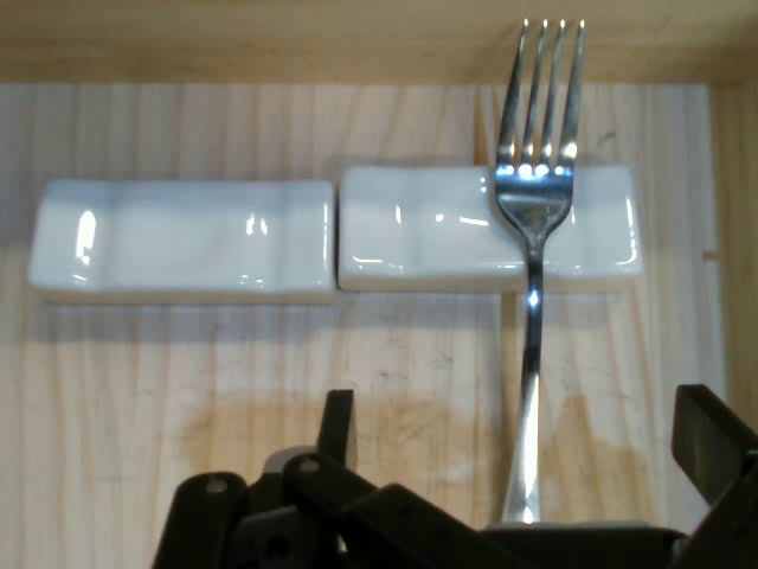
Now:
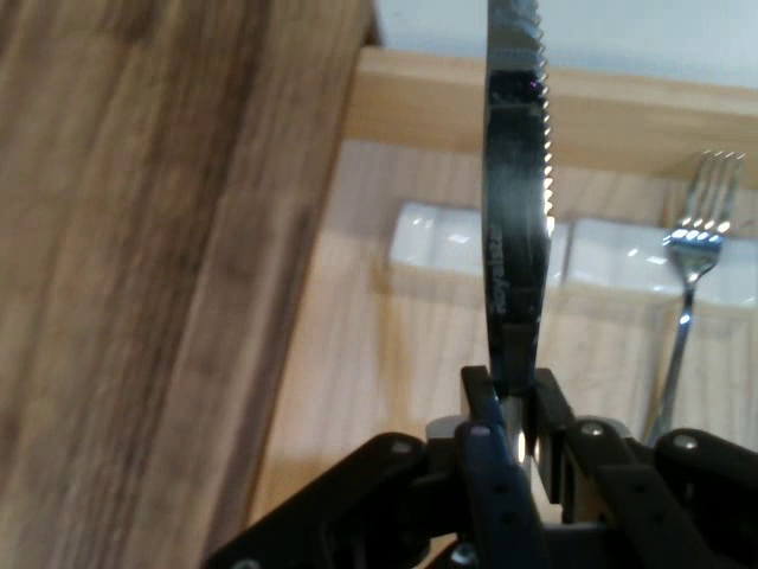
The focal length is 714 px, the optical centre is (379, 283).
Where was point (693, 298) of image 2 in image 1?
[542, 271]
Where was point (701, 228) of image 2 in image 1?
[537, 156]
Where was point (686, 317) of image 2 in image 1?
[535, 301]
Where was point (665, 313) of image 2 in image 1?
[502, 301]
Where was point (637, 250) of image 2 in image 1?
[446, 208]
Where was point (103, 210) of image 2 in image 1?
out of view
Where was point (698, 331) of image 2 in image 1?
[556, 322]
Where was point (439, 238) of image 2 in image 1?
[122, 236]
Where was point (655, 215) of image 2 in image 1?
[465, 145]
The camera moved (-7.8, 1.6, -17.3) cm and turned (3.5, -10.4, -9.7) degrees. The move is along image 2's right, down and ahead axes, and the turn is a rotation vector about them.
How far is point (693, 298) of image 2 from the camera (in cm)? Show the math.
Match in image 1: (542, 271)
Lens distortion: small
Without the rotation = (542, 271) rotated by (-3.5, 10.4, 9.7) degrees = (682, 356)
Disparity in y = 356 - 298 = 58 px
Pixels from centre = 356 - 283 = 73 px
Depth = (focal length * move down - pixels from centre * move ahead) / disparity = (714 * 1.6 - 73 * (-17.3)) / 58 = (1142.4 - (-1262.9)) / 58 = 2405.3 / 58 = 41.5 cm
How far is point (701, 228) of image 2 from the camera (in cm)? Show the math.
Match in image 1: (537, 156)
Lens distortion: small
Without the rotation = (537, 156) rotated by (-3.5, 10.4, 9.7) degrees = (695, 235)
Disparity in y = 235 - 228 = 7 px, too small to triangulate
Estimated depth ≈ 40.9 cm
